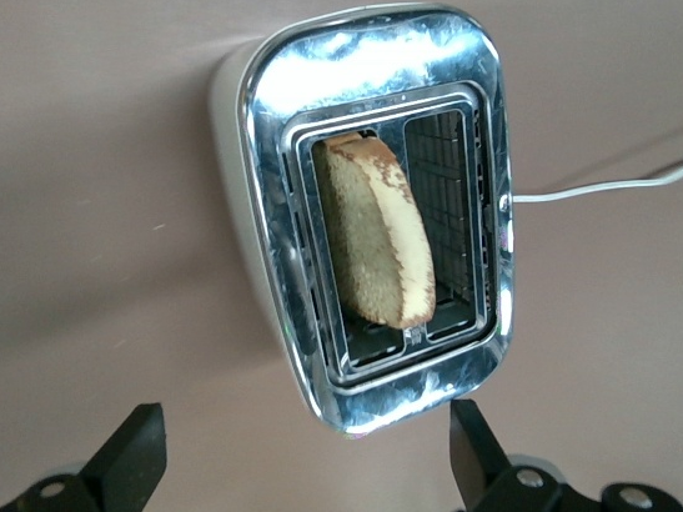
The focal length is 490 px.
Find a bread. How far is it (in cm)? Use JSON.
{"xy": [373, 239], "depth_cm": 23.5}
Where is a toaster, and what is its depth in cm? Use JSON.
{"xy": [373, 50], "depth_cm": 23.5}
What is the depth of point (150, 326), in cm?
42.0
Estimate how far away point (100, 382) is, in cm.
41.9
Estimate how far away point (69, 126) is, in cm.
35.6
